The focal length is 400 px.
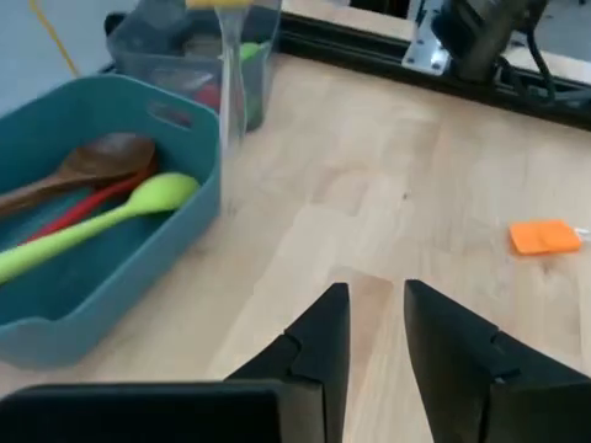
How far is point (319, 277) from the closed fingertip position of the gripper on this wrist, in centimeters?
19.6

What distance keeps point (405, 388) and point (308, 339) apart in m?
0.21

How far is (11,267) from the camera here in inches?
9.04

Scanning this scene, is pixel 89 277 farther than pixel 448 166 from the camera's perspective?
No

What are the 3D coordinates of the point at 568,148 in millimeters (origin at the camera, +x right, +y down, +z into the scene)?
(294, -79, 400)

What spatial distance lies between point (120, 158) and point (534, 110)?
0.43 m

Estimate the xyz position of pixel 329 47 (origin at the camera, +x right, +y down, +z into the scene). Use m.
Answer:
(0.043, -0.218, 0.498)

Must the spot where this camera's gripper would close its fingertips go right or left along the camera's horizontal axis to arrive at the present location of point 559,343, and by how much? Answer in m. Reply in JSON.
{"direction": "right", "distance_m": 0.166}

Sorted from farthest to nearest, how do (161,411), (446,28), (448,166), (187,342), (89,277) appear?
(446,28)
(448,166)
(89,277)
(187,342)
(161,411)

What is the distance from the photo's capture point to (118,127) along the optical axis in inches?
13.98

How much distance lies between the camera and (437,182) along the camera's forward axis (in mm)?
367

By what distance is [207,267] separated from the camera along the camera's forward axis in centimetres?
31.0

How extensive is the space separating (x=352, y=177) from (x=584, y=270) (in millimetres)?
211

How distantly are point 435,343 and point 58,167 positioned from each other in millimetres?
314

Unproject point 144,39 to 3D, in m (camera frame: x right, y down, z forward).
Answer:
(-0.158, -0.192, 0.438)

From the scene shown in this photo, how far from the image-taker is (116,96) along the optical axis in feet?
1.11

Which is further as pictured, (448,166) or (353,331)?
(448,166)

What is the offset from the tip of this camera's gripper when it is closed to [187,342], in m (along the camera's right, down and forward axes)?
(-0.092, 0.060, 0.163)

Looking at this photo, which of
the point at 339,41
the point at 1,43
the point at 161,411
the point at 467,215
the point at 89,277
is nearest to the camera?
the point at 161,411

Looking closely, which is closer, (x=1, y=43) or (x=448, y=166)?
(x=448, y=166)

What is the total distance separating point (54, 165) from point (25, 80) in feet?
6.92

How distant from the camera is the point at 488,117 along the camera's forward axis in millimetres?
434

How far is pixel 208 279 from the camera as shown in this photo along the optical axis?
302mm

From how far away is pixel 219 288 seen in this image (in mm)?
297

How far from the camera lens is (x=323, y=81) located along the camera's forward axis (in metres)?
0.48

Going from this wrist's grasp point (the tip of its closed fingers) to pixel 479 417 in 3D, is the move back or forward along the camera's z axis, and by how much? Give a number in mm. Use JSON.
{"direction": "back", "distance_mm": 48}

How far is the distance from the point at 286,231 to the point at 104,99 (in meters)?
0.18
